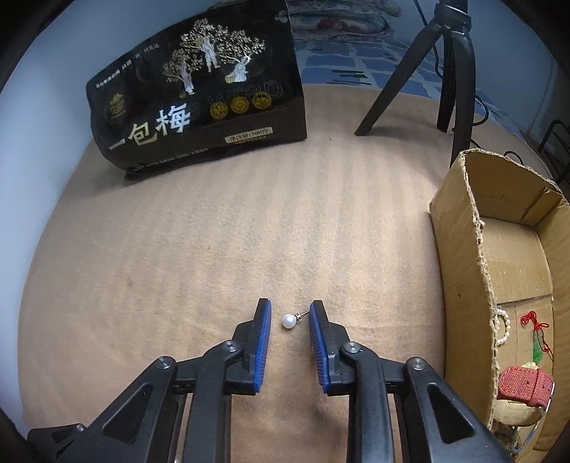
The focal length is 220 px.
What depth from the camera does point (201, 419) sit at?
0.04m

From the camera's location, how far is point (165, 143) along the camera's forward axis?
0.18 meters

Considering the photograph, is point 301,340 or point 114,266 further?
point 114,266

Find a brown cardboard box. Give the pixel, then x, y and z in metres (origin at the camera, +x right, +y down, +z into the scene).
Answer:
[460,249], at (0.096, 0.001, 0.094)

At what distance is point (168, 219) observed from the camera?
0.18 meters

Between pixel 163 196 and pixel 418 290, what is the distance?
9.58 inches

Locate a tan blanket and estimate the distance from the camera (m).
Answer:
[214, 249], 0.160 m

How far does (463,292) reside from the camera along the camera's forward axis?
3.42 inches

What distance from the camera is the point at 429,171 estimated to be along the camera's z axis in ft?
0.56

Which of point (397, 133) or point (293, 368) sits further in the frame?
point (397, 133)

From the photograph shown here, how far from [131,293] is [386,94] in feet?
0.98

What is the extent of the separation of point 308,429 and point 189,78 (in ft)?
0.94

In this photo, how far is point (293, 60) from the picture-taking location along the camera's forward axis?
0.14 metres

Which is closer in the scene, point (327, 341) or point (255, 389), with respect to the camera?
point (255, 389)

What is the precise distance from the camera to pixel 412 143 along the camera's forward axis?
0.19m

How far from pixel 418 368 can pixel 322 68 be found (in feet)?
1.71

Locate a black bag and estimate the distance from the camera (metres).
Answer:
(200, 93), 0.154 metres

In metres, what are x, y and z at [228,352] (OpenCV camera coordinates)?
(-0.022, 0.040, 0.074)

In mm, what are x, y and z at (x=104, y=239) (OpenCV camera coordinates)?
(-208, -9, 187)

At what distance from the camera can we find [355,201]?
0.537 feet
